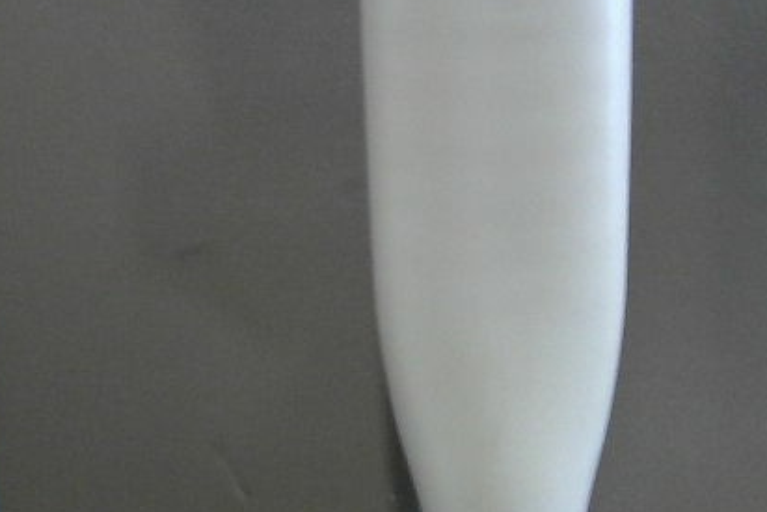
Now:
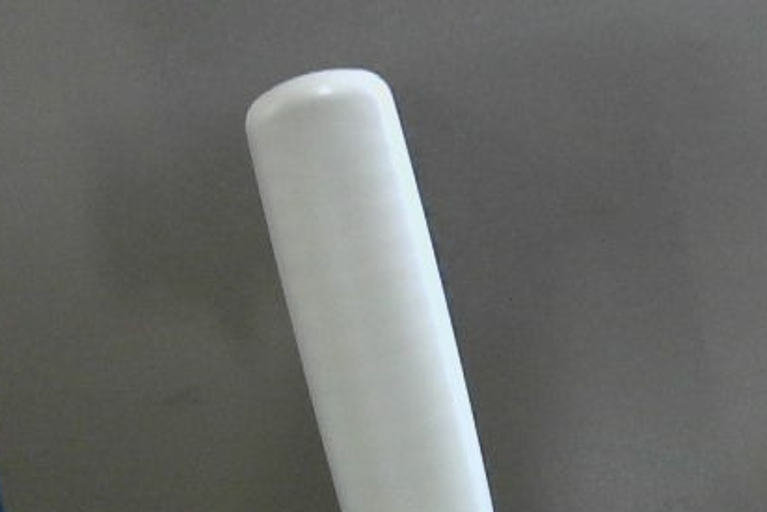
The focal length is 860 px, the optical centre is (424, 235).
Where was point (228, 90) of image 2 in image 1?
out of view
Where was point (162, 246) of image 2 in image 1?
[191, 74]
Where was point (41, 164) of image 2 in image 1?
out of view
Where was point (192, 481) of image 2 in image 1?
[196, 346]
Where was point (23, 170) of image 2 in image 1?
out of view
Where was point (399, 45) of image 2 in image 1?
out of view
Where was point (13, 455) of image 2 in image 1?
out of view
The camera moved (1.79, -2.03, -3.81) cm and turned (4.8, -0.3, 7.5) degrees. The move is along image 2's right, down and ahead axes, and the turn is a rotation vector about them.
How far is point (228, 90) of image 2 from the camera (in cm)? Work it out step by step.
In image 1: out of view, so can't triangulate
Depth by eye ≈ 28.4 cm
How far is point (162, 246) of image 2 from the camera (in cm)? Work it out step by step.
In image 1: (191, 74)
Lens distortion: small
With the camera's turn undone = (191, 74) rotated by (-4.8, 0.3, -7.5) degrees = (184, 179)
Shift in y = 179 − 246 = -67 px
Pixels from centre = 179 − 235 = -56 px
Depth = (focal length × move down − pixels from centre × move ahead) ÷ shift = (860 × (-2.03) − (-56) × (-3.81)) ÷ (-67) = (-1745.8 − 213.36) ÷ (-67) = -1959.16 ÷ (-67) = 29.2 cm
